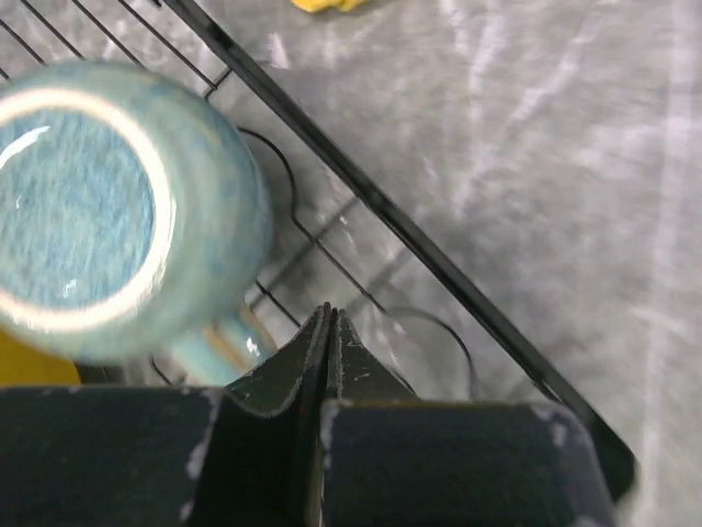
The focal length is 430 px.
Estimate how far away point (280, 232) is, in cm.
23.8
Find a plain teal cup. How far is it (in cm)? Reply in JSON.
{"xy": [137, 216], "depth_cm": 12.8}
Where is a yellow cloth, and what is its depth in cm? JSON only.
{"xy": [25, 367], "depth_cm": 19.5}
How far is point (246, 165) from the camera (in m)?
0.149
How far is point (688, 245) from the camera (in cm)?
22.9
